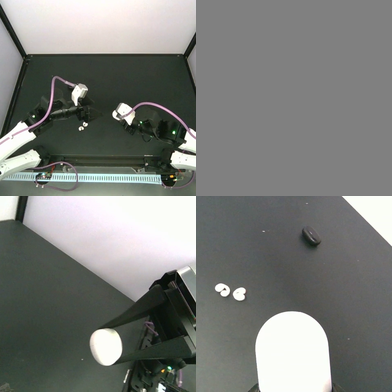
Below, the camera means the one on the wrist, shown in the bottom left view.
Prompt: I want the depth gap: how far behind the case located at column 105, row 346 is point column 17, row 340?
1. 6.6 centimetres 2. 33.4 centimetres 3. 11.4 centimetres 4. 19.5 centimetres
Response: 4

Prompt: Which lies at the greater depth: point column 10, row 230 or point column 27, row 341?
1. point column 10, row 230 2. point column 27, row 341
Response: 1

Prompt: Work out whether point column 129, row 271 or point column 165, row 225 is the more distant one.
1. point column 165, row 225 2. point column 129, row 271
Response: 2

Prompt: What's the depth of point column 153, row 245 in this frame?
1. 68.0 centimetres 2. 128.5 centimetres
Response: 1

